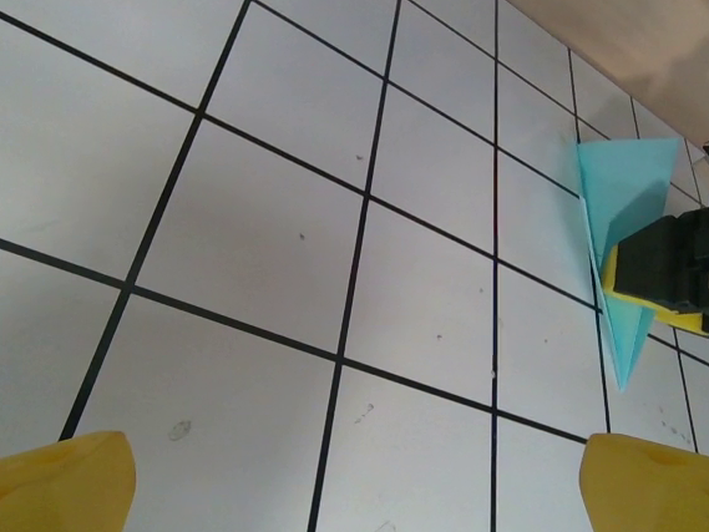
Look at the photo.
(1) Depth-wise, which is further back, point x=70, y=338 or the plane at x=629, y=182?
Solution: plane at x=629, y=182
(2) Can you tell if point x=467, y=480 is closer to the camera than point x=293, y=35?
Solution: yes
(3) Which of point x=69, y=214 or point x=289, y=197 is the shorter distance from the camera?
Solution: point x=69, y=214
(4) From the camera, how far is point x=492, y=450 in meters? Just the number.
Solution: 0.261
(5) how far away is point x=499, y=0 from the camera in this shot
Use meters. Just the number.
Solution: 0.466
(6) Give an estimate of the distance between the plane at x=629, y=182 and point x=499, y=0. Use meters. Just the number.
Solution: 0.215
